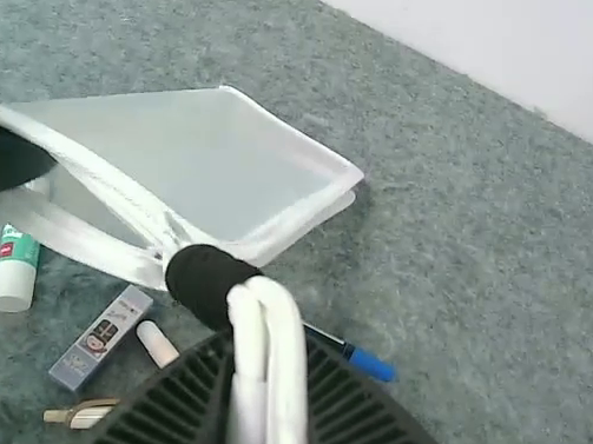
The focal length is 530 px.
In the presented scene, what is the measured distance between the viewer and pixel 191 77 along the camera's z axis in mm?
418

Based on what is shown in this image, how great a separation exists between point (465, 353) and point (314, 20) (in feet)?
1.047

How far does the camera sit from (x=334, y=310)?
1.037ft

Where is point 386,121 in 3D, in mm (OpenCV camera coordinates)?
(70, -79, 420)

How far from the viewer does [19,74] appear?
392mm

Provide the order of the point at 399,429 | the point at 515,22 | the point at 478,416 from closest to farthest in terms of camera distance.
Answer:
1. the point at 399,429
2. the point at 478,416
3. the point at 515,22

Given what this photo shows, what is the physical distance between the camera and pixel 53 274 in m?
0.304

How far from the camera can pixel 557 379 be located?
31.3 cm

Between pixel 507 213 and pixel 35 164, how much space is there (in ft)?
1.025

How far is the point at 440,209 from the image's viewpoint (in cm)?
37.6

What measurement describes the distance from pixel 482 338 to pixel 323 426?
253 millimetres

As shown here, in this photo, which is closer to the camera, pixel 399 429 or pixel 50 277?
pixel 399 429

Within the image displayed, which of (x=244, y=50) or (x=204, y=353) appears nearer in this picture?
(x=204, y=353)

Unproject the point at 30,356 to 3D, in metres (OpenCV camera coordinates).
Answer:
(-0.138, 0.070, 0.277)

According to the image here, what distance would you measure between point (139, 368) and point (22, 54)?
10.47 inches

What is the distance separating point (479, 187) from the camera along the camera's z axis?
15.51 inches

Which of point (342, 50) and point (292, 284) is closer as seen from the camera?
point (292, 284)

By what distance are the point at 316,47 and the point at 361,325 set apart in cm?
25.8

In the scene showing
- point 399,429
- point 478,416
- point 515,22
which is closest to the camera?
point 399,429

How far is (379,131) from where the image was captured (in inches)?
16.24

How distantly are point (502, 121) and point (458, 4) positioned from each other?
0.329ft

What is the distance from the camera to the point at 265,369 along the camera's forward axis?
11.1cm

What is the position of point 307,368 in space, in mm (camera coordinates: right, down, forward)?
(2, 31, 111)
